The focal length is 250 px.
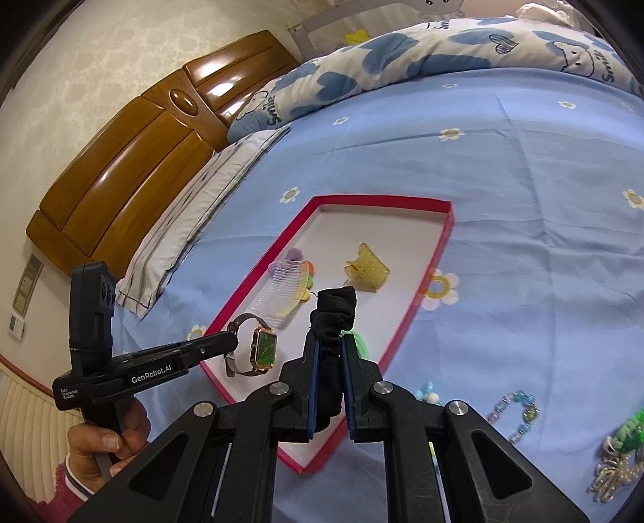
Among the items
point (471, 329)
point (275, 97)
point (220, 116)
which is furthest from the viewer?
point (220, 116)

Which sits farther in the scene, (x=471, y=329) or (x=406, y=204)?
(x=406, y=204)

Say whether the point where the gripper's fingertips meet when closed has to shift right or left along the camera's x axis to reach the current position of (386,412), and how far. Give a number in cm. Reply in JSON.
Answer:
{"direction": "right", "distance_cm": 1.8}

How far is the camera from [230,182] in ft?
2.131

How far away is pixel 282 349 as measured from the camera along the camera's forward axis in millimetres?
251

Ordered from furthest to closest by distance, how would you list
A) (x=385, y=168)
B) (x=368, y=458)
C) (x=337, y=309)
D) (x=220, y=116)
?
(x=220, y=116)
(x=385, y=168)
(x=368, y=458)
(x=337, y=309)

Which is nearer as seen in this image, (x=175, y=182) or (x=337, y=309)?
(x=337, y=309)

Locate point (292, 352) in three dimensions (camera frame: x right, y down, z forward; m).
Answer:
(-0.035, 0.078, 0.243)

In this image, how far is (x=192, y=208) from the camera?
0.594 m

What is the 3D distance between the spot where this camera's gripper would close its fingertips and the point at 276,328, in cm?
15.7

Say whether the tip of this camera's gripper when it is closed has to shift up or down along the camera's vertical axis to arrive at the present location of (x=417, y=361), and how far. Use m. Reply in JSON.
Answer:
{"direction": "down", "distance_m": 0.032}

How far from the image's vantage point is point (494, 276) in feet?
0.618

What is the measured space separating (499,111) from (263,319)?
55.0 cm

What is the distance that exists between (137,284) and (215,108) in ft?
3.020

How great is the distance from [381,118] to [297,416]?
0.600 metres

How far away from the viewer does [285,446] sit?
0.181 meters

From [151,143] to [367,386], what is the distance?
45.50 inches

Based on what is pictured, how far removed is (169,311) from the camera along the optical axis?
430mm

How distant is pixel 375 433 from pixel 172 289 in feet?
1.839

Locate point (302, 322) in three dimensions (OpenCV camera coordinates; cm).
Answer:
(-2.6, 5.0, 26.2)

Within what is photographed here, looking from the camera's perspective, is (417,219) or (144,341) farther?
(144,341)

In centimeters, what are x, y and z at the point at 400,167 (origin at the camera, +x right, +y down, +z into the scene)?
(11.3, -16.8, 34.4)

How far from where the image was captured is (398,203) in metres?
0.281

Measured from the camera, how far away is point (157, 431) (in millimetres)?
268

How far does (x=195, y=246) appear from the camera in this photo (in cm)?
56.1

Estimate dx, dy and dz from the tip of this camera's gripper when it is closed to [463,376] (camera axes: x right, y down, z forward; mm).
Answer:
(102, 39, 28)

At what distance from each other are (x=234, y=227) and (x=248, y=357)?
331 millimetres
